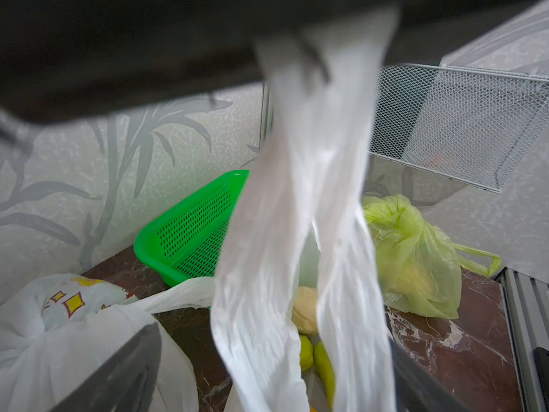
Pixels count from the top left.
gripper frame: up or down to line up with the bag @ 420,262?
down
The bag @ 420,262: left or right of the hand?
right
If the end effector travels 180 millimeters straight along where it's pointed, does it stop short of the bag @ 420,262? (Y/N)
Y
